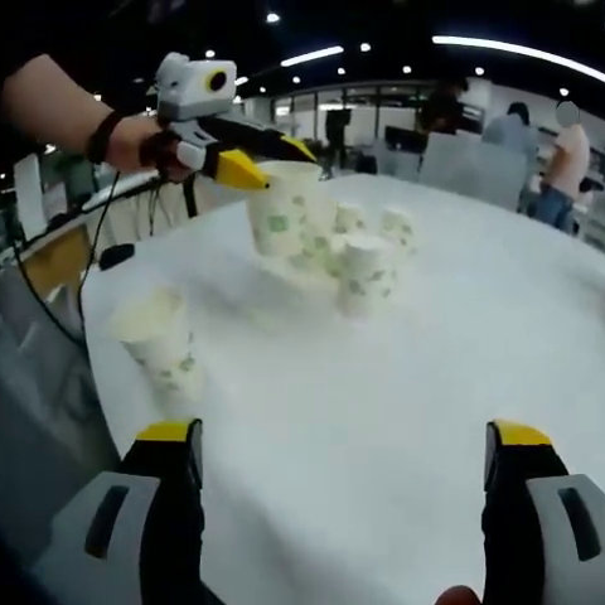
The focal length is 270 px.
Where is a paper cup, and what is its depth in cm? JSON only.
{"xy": [368, 276], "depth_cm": 28.2}
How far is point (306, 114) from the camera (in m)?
4.566
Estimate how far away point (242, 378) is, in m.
0.232
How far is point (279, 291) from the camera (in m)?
0.351
